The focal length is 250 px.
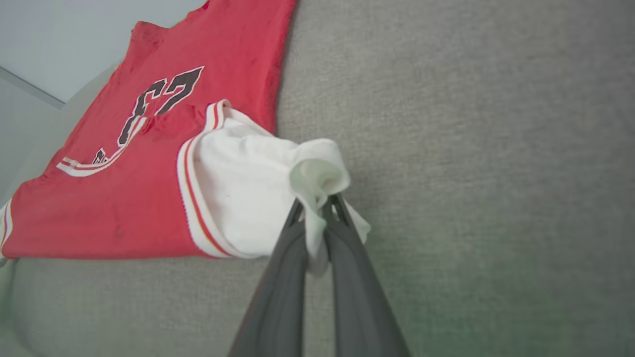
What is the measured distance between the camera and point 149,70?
0.320 m

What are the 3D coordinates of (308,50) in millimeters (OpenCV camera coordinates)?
(-5, -95, 182)

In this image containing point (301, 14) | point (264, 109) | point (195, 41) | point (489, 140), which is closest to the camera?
point (489, 140)

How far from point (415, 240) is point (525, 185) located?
48mm

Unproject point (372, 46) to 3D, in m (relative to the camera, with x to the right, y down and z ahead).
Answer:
(0.036, -0.083, 0.154)

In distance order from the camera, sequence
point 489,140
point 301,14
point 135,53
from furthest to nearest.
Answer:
1. point 135,53
2. point 301,14
3. point 489,140

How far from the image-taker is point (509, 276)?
88mm

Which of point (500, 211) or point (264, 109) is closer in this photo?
point (500, 211)

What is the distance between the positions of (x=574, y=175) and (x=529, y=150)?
17mm

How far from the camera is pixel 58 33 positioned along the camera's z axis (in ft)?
1.887

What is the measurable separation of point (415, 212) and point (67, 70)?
1.018m

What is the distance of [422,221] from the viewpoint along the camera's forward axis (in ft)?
0.345

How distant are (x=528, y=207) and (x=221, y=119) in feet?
0.562

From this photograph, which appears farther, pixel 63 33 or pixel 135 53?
pixel 63 33

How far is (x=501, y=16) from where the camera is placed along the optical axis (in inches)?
4.87

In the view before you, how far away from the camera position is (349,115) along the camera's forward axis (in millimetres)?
144

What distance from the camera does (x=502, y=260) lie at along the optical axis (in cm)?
9.0

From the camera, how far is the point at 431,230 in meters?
0.103

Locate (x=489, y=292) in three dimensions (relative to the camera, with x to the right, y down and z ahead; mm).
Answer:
(66, 44, 89)

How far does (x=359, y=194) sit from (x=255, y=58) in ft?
0.498

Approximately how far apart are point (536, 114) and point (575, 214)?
0.145ft

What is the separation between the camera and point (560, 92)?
0.099m

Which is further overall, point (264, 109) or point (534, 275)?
point (264, 109)
